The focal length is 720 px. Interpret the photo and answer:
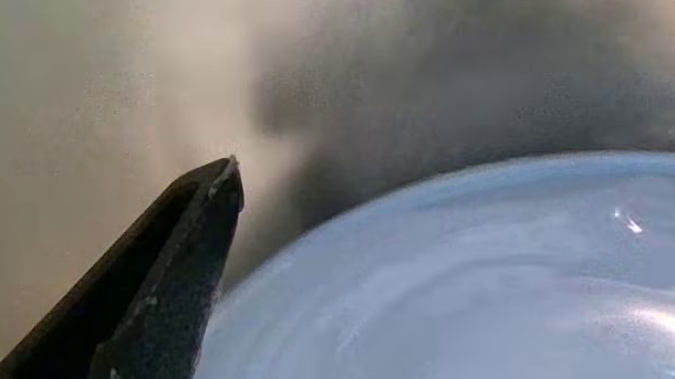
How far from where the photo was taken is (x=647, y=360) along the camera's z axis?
0.14 meters

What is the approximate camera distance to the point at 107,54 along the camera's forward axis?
0.14m

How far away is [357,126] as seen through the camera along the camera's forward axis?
0.452ft

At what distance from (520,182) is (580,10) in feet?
0.11

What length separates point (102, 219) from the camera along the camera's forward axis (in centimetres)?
15.4

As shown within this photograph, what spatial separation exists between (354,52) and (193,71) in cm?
3.0

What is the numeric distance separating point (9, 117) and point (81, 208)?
0.02m

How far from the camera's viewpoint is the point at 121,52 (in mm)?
139

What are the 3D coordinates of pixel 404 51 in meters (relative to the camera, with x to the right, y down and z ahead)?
(0.013, -0.025, 0.130)

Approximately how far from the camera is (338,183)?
0.14m

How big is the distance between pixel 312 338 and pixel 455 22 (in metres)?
0.07

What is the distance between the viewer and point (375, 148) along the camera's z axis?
13.9 centimetres

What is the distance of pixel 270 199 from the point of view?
5.76 inches

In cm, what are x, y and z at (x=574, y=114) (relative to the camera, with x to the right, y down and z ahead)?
(4.4, -1.4, 13.0)

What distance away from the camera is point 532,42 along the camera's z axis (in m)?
0.13

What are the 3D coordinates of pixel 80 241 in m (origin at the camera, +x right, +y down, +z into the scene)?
(-0.052, 0.011, 0.157)

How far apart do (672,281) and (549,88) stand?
0.05 metres

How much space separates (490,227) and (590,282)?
24 millimetres
